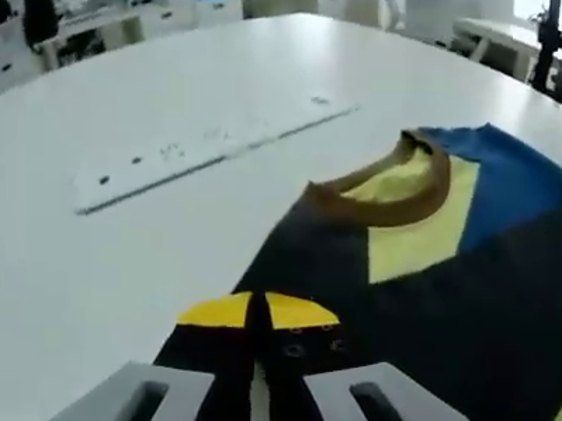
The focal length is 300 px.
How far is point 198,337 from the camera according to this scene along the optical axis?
0.082m

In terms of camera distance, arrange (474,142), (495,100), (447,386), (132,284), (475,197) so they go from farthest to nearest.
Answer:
(495,100)
(474,142)
(475,197)
(132,284)
(447,386)

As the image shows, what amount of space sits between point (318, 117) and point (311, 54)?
0.237 m

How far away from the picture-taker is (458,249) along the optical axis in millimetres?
157

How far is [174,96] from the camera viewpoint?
32.4 cm

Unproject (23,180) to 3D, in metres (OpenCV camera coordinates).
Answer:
(-0.248, -0.020, 0.207)

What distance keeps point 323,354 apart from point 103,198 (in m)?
0.190

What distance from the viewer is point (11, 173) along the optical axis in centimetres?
21.5

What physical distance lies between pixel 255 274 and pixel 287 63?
1.177 feet

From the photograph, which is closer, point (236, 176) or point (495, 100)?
point (236, 176)

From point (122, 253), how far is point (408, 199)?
18.4cm

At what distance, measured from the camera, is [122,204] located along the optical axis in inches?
7.59

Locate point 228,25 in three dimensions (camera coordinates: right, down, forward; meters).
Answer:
(-0.132, -0.478, 0.660)

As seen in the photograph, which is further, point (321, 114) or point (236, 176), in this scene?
point (321, 114)

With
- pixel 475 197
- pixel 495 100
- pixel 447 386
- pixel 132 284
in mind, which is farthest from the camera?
pixel 495 100

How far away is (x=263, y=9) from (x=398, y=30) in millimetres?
1593

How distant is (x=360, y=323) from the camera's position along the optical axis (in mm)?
128

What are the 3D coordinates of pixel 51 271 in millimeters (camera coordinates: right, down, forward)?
(-143, 45, 145)

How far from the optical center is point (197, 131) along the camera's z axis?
262mm

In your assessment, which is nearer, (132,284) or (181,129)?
(132,284)

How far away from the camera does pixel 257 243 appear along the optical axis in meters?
0.173

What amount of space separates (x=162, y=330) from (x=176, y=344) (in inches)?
2.48

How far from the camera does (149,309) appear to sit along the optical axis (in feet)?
0.455
